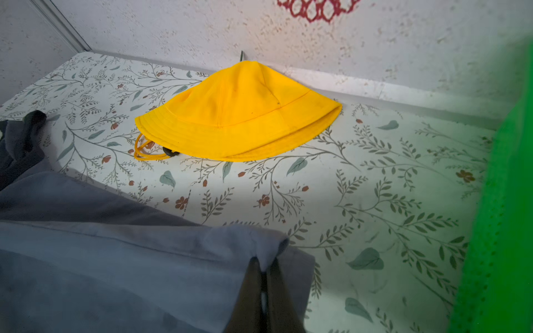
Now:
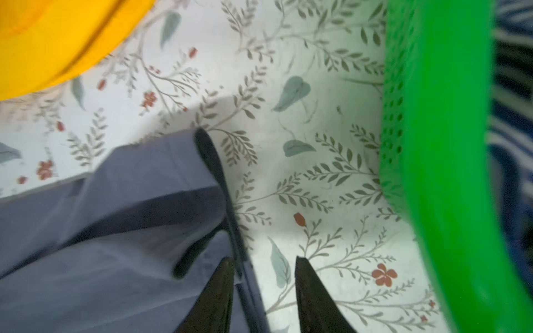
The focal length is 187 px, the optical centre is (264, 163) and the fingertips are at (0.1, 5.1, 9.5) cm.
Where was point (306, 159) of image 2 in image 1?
[361, 325]
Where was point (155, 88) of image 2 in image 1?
[271, 196]
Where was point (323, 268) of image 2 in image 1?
out of view
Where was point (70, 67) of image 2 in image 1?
[231, 156]
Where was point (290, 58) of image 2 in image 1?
[374, 233]
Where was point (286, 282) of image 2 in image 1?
out of view
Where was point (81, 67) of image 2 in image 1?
[236, 159]
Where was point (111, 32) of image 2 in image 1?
[263, 150]
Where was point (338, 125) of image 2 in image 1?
[400, 312]
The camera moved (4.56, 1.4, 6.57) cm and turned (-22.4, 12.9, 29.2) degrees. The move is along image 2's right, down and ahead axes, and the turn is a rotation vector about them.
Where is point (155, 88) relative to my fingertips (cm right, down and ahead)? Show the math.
In image 1: (271, 196)
Lens distortion: small
With the camera's turn undone = (271, 196) rotated by (22.4, -12.9, -29.2) degrees = (227, 128)
Parallax in x = 227 - 155 = 72 px
Pixels from centre = 227 - 264 = -37 px
Depth = (focal length * move right - pixels from centre * move ahead) / parallax = (187 * 4.56 - (-37) * 6.57) / 72 = (852.72 - (-243.09)) / 72 = 1095.81 / 72 = 15.2 cm
Right of the camera ~ -8.8 cm
Down from the camera ~ -5.8 cm
Offset = (right, down, depth) - fingertips = (-8.8, -5.8, 15.2) - (0.1, 5.1, 9.5) = (-8.9, -10.9, 5.7) cm
Would the fingertips close on that exact spot? no
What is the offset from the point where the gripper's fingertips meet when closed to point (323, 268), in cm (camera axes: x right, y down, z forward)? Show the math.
In image 1: out of view, so can't triangulate
Depth ~ 13.0 cm
Right of the camera ~ 4.2 cm
Down from the camera ~ 6.8 cm
Offset = (right, down, depth) - fingertips = (4.2, 6.8, 13.0) - (0.1, 5.1, 9.5) = (4.1, 1.7, 3.5) cm
Would the fingertips close on that exact spot? no
